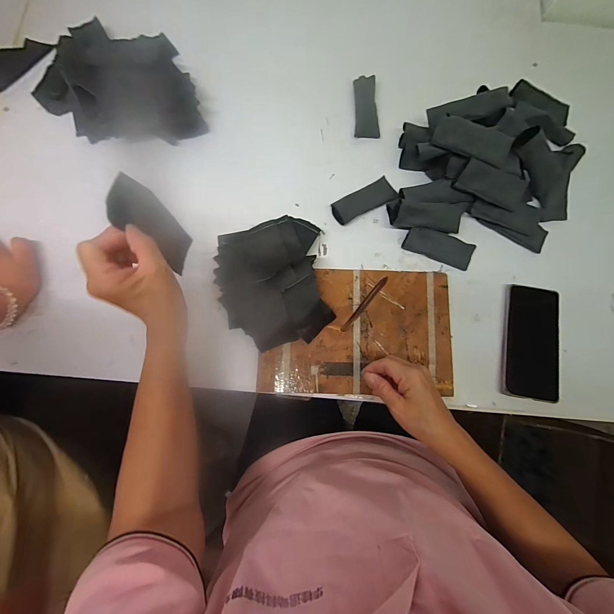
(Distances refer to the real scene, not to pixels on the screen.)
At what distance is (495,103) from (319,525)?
559mm

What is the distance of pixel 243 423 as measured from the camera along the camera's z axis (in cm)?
50.7

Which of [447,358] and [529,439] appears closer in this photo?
[447,358]

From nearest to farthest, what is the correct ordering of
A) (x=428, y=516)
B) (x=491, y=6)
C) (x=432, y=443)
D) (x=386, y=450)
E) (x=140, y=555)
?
1. (x=140, y=555)
2. (x=428, y=516)
3. (x=432, y=443)
4. (x=386, y=450)
5. (x=491, y=6)

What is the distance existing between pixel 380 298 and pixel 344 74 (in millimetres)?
396

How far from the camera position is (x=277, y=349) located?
1.349 ft

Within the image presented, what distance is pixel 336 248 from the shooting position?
45.3 cm

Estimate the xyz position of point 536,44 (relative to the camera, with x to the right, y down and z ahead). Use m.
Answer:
(0.411, -0.471, 0.527)

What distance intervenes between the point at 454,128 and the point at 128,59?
52.5 cm

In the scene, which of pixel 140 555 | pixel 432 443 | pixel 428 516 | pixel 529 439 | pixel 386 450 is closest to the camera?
pixel 140 555

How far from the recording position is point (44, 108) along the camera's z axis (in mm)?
488

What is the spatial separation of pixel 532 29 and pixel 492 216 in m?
0.391

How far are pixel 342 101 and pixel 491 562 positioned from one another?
614 millimetres

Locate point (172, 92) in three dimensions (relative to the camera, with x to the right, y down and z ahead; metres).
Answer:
(-0.212, -0.339, 0.464)

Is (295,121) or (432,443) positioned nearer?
(432,443)

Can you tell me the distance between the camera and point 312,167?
48.2 cm

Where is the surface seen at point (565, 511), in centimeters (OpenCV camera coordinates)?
(71.0, 56.2, 80.9)

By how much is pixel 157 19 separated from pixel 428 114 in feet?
1.664

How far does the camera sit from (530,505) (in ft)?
1.008

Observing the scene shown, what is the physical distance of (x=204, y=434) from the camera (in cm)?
48.1

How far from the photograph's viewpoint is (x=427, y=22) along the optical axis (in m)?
0.526

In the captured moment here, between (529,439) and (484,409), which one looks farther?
(529,439)

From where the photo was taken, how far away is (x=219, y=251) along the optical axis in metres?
0.445
